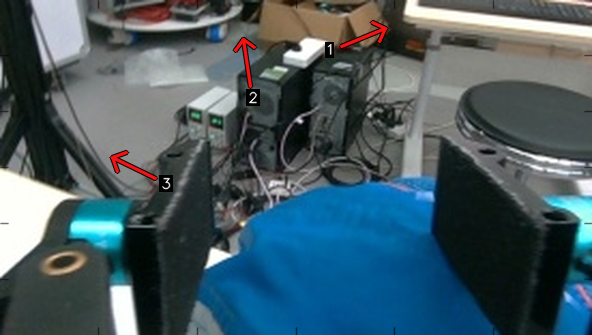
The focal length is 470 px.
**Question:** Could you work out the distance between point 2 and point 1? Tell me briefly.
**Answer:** Somewhere around 0.86 m.

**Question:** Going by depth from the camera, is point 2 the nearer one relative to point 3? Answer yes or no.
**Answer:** No.

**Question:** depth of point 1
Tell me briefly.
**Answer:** 2.63 m from the camera.

